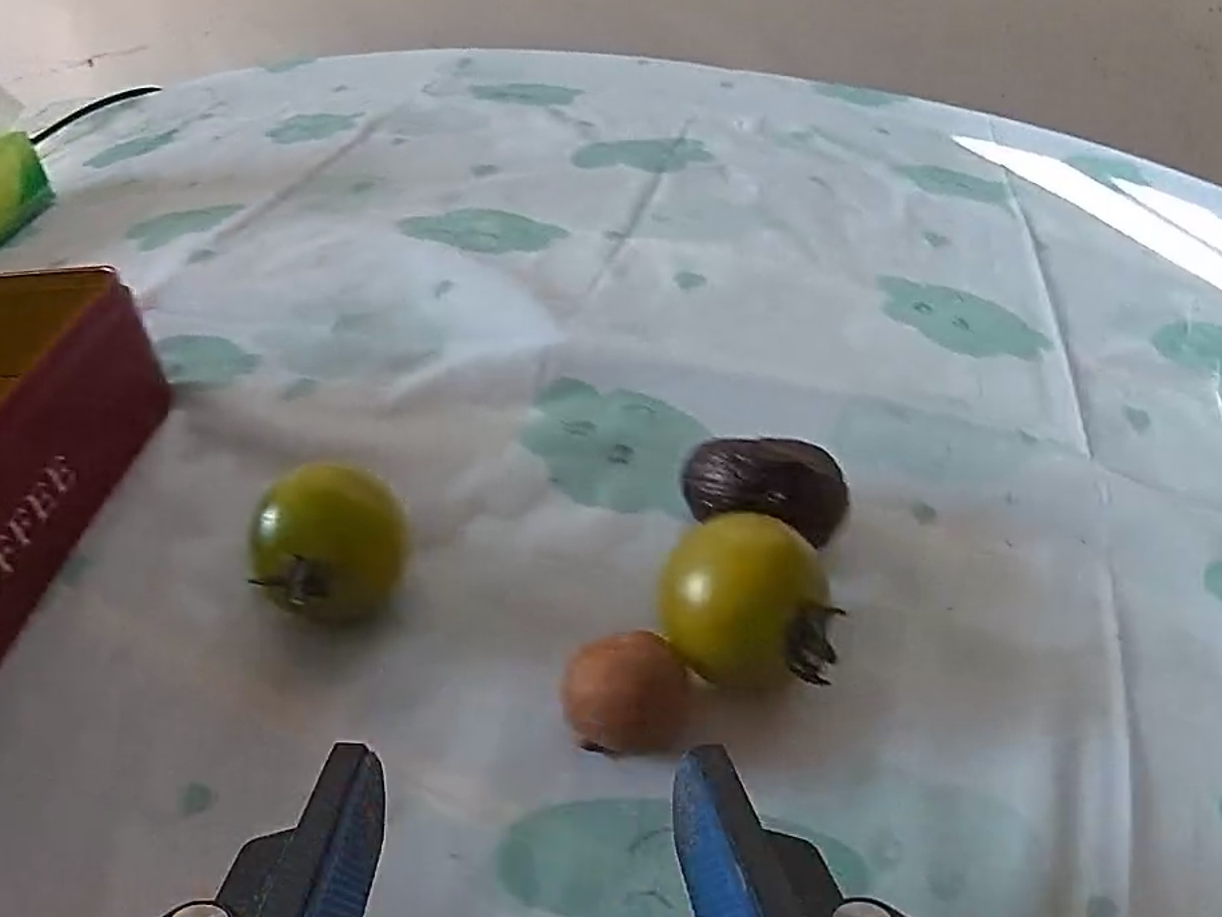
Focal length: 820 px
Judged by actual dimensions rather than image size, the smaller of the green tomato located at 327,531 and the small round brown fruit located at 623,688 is the small round brown fruit.
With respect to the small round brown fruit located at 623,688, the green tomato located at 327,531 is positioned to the left in the frame.
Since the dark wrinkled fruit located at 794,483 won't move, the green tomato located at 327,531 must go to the right in the image to meet it.
